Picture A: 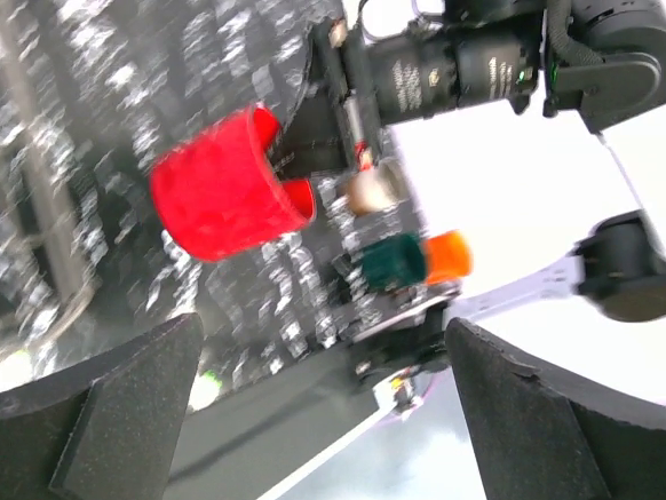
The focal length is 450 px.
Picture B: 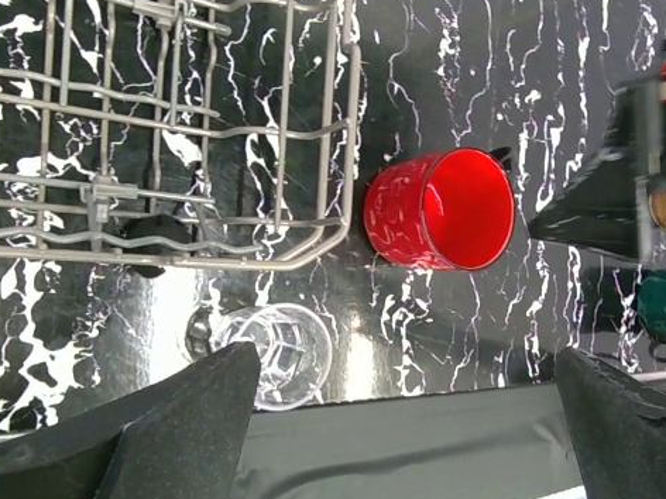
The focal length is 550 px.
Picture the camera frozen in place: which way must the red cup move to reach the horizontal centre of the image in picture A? Right
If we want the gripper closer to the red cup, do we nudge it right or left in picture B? Right
